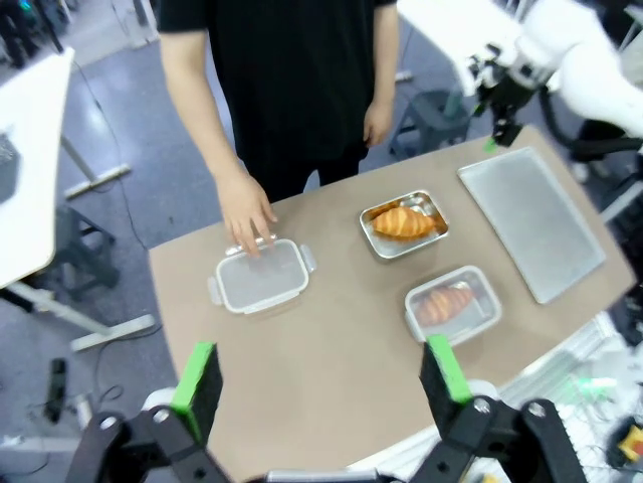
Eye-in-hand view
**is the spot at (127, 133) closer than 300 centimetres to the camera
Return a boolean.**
True

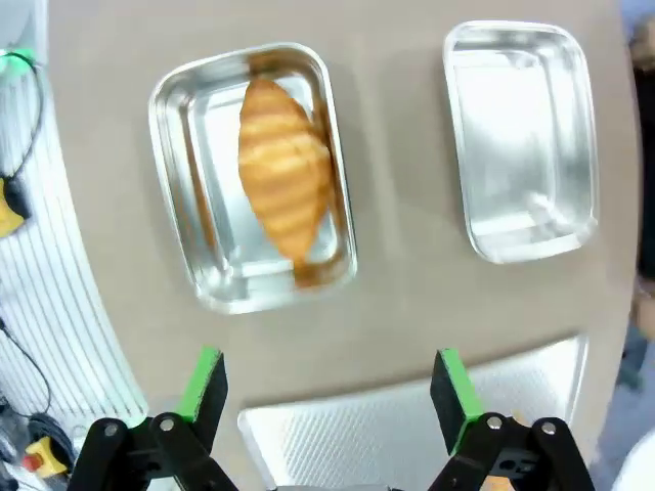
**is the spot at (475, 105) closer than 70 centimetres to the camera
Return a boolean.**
True

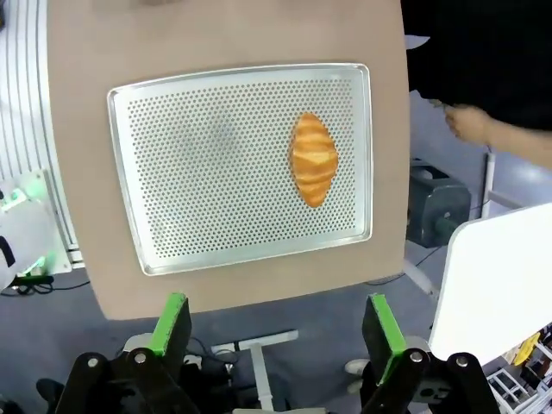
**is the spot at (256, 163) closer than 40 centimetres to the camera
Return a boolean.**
False

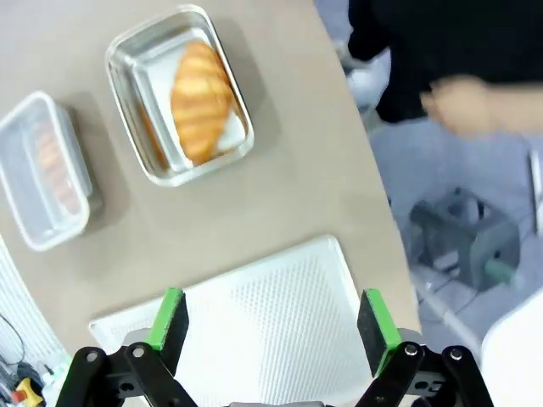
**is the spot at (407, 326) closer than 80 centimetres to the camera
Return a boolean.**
True

